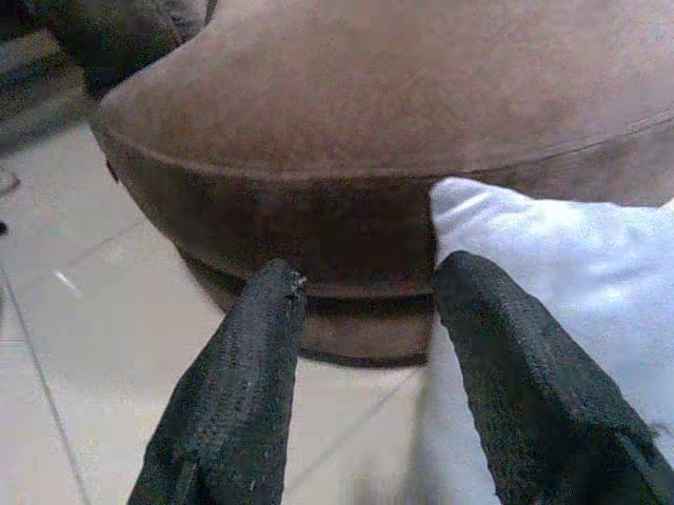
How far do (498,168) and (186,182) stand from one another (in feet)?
0.779

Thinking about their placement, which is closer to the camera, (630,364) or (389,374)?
(630,364)

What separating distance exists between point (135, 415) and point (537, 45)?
2.103ft

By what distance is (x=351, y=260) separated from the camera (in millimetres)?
356

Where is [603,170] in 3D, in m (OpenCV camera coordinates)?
(0.199, -0.066, 0.320)

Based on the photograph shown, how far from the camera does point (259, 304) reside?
0.079 m

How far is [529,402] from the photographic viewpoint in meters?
0.065

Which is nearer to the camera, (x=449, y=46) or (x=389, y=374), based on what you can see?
(x=449, y=46)

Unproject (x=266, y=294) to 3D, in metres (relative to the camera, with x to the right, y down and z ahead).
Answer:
(-0.015, 0.007, 0.083)

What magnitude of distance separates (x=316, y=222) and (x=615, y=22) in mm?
265

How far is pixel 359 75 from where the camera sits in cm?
30.3

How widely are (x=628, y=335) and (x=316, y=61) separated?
0.280 m

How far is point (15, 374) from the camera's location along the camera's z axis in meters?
0.667

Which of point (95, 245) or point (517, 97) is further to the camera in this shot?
point (95, 245)

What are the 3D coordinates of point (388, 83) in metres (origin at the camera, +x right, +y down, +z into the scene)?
(0.032, -0.122, 0.295)

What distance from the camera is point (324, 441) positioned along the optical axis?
53.4 cm

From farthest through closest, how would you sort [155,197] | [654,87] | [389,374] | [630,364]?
[389,374]
[155,197]
[654,87]
[630,364]

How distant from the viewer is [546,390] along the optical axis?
61 mm

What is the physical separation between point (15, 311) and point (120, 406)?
32.6 centimetres

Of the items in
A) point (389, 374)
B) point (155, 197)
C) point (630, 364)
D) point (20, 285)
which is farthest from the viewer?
point (20, 285)

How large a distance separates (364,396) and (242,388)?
0.525 metres

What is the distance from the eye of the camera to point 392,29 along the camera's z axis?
1.051 feet

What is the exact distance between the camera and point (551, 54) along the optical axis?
0.965 ft
